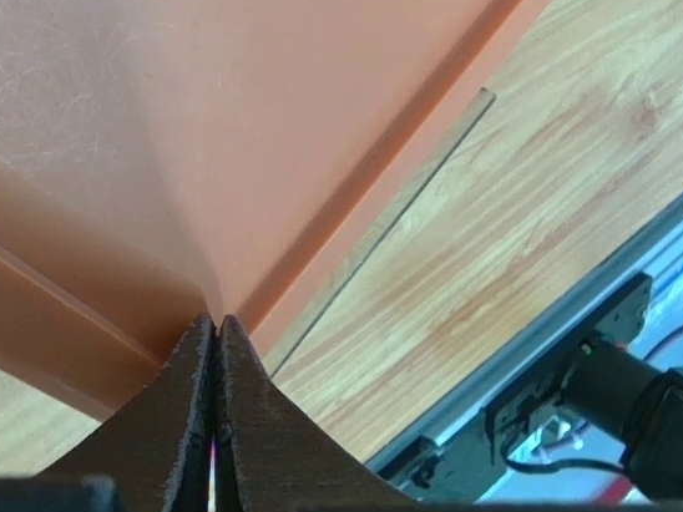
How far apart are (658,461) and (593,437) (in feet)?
0.435

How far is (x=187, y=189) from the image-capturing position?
5.27 inches

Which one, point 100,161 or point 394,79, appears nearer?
point 100,161

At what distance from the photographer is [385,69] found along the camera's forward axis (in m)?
0.155

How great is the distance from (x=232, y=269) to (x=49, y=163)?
0.042 metres

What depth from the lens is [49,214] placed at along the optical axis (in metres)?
0.118

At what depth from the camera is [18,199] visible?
114 millimetres

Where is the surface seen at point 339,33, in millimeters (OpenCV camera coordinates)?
(-1, -40, 144)

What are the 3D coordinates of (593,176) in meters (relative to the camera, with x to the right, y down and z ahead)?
(0.166, -0.054, 0.576)

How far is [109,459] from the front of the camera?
0.083 metres

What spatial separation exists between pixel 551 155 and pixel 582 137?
3.3 centimetres

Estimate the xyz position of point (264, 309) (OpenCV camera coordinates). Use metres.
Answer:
(-0.015, 0.010, 0.151)

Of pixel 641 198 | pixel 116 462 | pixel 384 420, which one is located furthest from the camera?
pixel 641 198

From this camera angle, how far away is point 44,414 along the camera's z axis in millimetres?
321

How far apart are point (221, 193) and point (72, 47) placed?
0.037 metres

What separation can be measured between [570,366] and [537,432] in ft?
0.206

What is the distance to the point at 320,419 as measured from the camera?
18.61 inches

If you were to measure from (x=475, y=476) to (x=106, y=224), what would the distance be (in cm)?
55.6

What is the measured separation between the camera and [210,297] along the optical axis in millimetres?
144

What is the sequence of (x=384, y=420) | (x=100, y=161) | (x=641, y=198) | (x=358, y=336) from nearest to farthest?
1. (x=100, y=161)
2. (x=358, y=336)
3. (x=384, y=420)
4. (x=641, y=198)

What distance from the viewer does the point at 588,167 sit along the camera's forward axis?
564mm

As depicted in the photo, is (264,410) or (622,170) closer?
(264,410)

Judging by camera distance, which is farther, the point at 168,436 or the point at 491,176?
the point at 491,176
